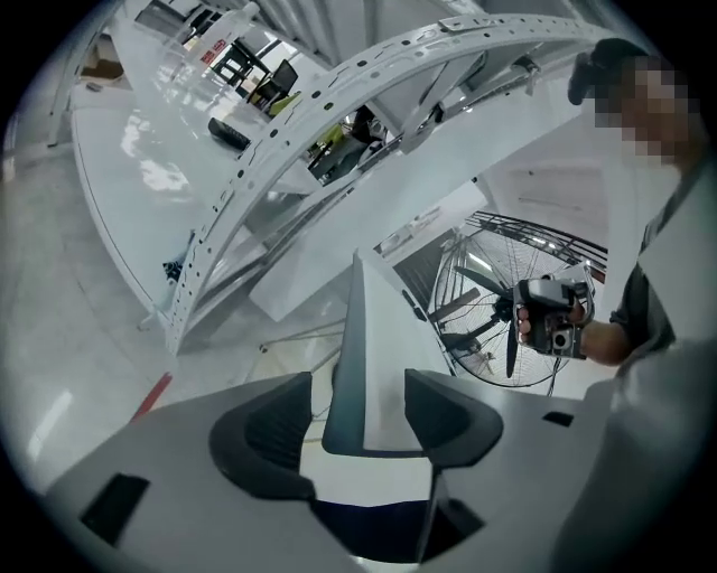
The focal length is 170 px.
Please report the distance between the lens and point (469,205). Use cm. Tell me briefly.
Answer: Point (469,205) appears at a camera distance of 239.1 cm.
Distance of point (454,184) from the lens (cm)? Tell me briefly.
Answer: Seen from the camera, point (454,184) lies at a depth of 51.4 cm.
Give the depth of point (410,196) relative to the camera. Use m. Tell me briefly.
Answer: Along the camera's viewing axis, point (410,196) is 0.546 m out.
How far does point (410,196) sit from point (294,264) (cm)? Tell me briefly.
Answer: Straight-line distance, point (294,264) to point (410,196): 52.7 cm.
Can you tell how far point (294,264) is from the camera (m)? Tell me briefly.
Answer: Point (294,264) has a depth from the camera of 0.683 m.
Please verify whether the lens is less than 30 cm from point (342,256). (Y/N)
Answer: N
